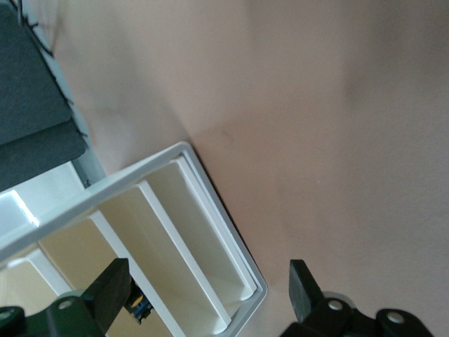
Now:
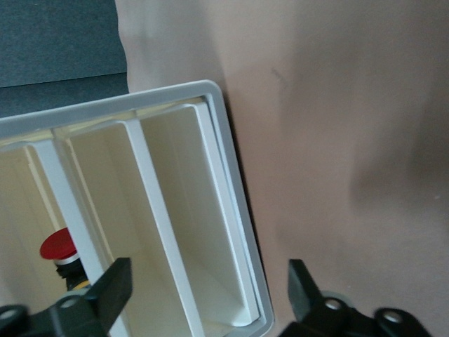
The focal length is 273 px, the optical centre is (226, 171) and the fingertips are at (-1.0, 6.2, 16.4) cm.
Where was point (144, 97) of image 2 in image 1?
[146, 165]
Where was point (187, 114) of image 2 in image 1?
[173, 167]
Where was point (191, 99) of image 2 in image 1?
[174, 157]
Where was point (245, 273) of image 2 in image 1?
[240, 261]
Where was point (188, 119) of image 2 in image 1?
[174, 170]
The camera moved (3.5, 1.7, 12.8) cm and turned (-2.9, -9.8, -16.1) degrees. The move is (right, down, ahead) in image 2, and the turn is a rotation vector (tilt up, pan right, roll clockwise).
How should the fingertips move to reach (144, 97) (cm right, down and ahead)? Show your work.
Match in image 1: (146, 165)
Lens distortion: small
Corrected for the turn = (146, 165) rotated by (2.9, 9.8, 16.1) degrees = (200, 137)
Disparity in x = 200 − 144 = 56 px
Pixels from centre = 200 − 226 = -26 px
Depth = (focal length × move right − pixels from centre × move ahead) ÷ disparity = (273 × 3.5 − (-26) × 12.8) ÷ 56 = (955.5 − (-332.8)) ÷ 56 = 1288.3 ÷ 56 = 23.0 cm
Right of the camera = (x − centre x) × depth ÷ focal length = (144 − 226) × 23.0 ÷ 273 = -6.9 cm
Down from the camera = (y − centre y) × depth ÷ focal length = (97 − 171) × 23.0 ÷ 273 = -6.2 cm
From the fingertips = (right, down, depth) − fingertips = (-6.9, -6.2, 23.0) − (-1.0, 6.2, 16.4) = (-5.9, -12.4, 6.6) cm
If I closed now, would that point be between the fingertips? no
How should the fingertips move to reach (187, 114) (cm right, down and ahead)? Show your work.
Match in image 1: (173, 167)
Lens distortion: small
Corrected for the turn = (173, 167) rotated by (2.9, 9.8, 16.1) degrees = (225, 146)
Disparity in x = 225 − 187 = 38 px
Pixels from centre = 225 − 226 = -1 px
Depth = (focal length × move right − pixels from centre × move ahead) ÷ disparity = (273 × 3.5 − (-1) × 12.8) ÷ 38 = (955.5 − (-12.8)) ÷ 38 = 968.3 ÷ 38 = 25.5 cm
Right of the camera = (x − centre x) × depth ÷ focal length = (187 − 226) × 25.5 ÷ 273 = -3.6 cm
Down from the camera = (y − centre y) × depth ÷ focal length = (114 − 171) × 25.5 ÷ 273 = -5.3 cm
From the fingertips = (right, down, depth) − fingertips = (-3.6, -5.3, 25.5) − (-1.0, 6.2, 16.4) = (-2.6, -11.5, 9.1) cm
If I closed now, would that point be between the fingertips? no
